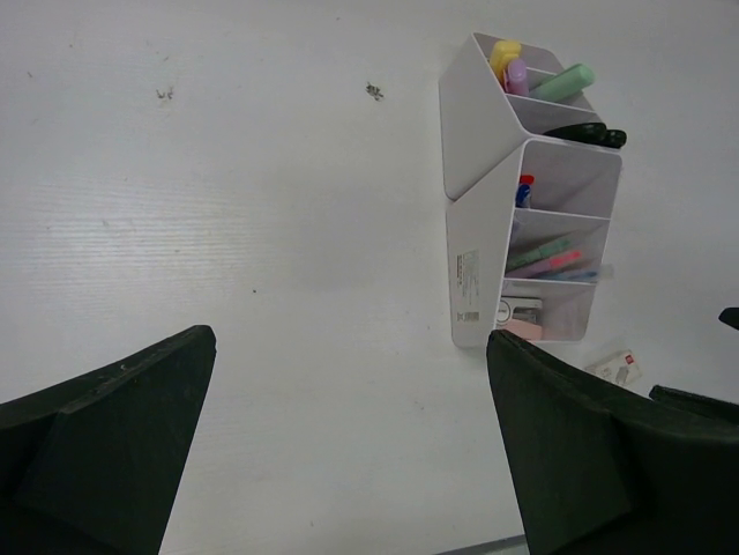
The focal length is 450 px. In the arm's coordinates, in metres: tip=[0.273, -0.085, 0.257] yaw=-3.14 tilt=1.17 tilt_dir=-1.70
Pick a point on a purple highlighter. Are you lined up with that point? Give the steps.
Purple highlighter: at (516, 80)
Going straight down, the gripper lands at: (268, 376)
Gap right in the image ~ 0.168 m
Gap up in the image ~ 0.232 m
Image right, in the arm's axes = (cos(yaw), sin(yaw)) = (cos(-3.14), sin(-3.14)) = (-1.000, -0.002)
Image up, in the arm's axes = (-sin(yaw), cos(yaw)) = (0.002, -1.000)
Move = gap right * image right + gap up * image up = 0.168 * (-1.000, -0.002) + 0.232 * (0.002, -1.000) = (-0.168, -0.232) m
New position = tip + move = (0.273, -0.085) + (-0.168, -0.232) = (0.105, -0.317) m
Length of the move = sqrt((-0.168)**2 + (-0.232)**2) = 0.286 m
Lined up (within 0.02 m)? 0.286 >= 0.02, so no
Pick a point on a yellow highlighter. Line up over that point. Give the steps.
Yellow highlighter: at (506, 51)
Going straight down, the gripper lands at: (268, 376)
Gap right in the image ~ 0.163 m
Gap up in the image ~ 0.262 m
Image right, in the arm's axes = (cos(yaw), sin(yaw)) = (cos(-3.14), sin(-3.14)) = (-1.000, -0.002)
Image up, in the arm's axes = (-sin(yaw), cos(yaw)) = (0.002, -1.000)
Move = gap right * image right + gap up * image up = 0.163 * (-1.000, -0.002) + 0.262 * (0.002, -1.000) = (-0.162, -0.262) m
New position = tip + move = (0.273, -0.085) + (-0.162, -0.262) = (0.111, -0.347) m
Length of the move = sqrt((-0.162)**2 + (-0.262)**2) = 0.308 m
Lined up before moving (within 0.02 m)? 0.308 >= 0.02, so no
